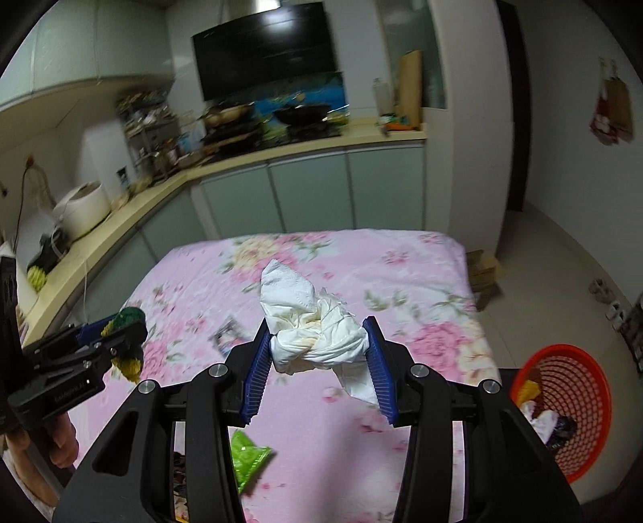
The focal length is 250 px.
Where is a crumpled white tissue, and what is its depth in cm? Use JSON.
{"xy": [309, 322], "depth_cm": 11.1}
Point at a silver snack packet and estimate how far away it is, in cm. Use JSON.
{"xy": [226, 334], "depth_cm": 29.2}
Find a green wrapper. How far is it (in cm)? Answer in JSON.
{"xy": [247, 459], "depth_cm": 17.4}
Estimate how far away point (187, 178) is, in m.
1.07
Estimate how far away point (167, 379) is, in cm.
27.7
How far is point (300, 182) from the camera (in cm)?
113.3
